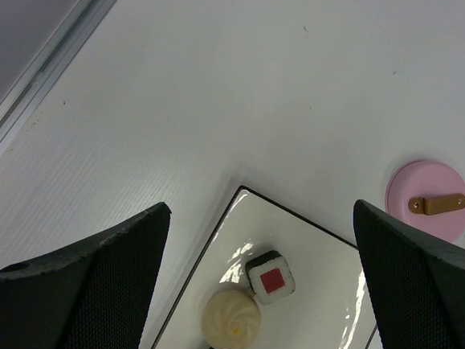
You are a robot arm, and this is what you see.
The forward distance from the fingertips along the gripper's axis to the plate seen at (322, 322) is one centimetre.
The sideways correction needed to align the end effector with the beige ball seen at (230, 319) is three centimetres to the left.
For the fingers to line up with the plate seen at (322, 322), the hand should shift seven centimetres to the right.
